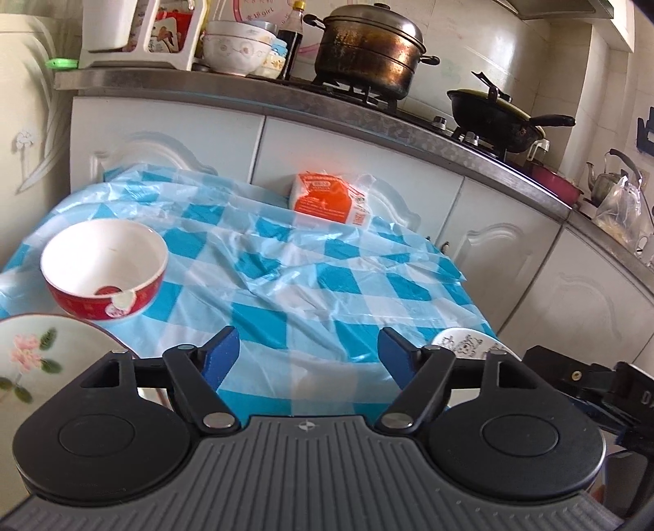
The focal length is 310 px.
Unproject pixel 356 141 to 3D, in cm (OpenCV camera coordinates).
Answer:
(7.9, -20.2, 49.7)

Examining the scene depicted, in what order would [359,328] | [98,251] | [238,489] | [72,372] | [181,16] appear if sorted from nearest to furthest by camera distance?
[238,489], [72,372], [98,251], [359,328], [181,16]

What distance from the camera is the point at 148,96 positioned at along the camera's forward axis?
41.5 cm

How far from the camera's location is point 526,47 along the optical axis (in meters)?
0.780

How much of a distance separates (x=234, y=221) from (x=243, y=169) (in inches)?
5.37

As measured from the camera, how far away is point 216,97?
16.62 inches

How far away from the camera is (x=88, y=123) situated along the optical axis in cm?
41.7

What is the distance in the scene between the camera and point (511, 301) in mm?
754

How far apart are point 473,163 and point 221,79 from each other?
0.474 metres

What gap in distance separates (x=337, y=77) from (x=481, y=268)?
57.6 cm

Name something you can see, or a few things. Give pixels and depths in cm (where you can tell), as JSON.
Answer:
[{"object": "blue checked tablecloth", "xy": [310, 286], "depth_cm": 34.4}, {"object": "black wok", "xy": [494, 119], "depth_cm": 62.6}, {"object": "steamer pot", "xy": [367, 44], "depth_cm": 53.5}, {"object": "flowered plate", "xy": [36, 360]}, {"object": "orange packet", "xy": [327, 200], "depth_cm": 46.0}]

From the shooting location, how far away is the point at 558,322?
1.979ft

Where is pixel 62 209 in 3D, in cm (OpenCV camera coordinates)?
(-30.5, -5.9, 27.6)

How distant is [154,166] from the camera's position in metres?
0.471

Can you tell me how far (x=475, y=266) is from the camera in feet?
2.201

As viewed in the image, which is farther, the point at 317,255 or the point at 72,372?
the point at 317,255

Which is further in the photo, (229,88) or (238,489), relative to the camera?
(229,88)

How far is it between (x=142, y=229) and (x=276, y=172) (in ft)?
1.018
